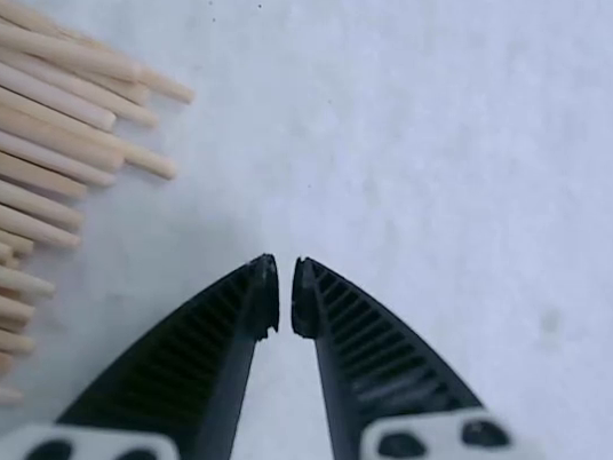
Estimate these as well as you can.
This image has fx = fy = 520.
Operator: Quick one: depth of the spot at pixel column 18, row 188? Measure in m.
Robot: ~0.137 meters
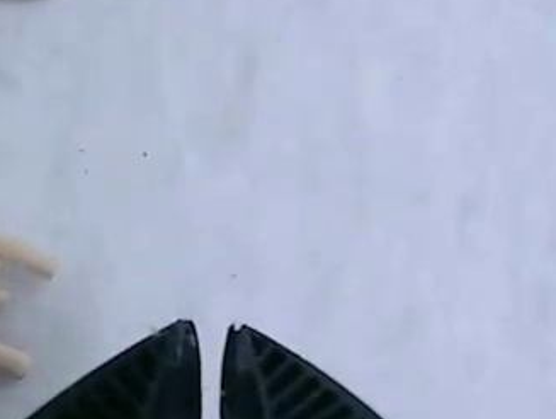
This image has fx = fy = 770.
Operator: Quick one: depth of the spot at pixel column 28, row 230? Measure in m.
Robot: ~0.179 meters
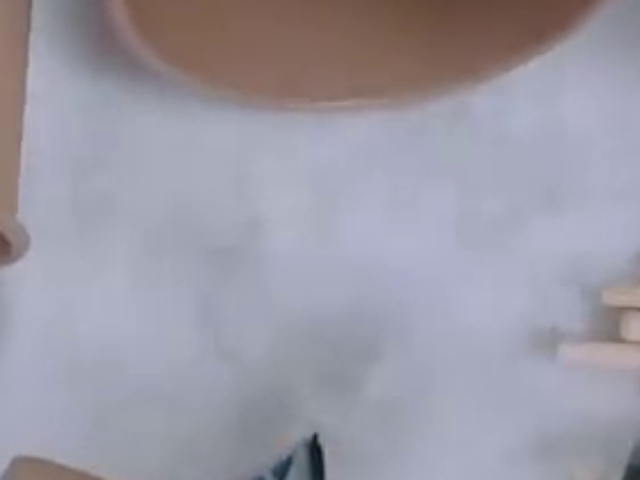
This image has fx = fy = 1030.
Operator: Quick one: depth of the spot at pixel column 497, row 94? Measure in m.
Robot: ~0.166 meters
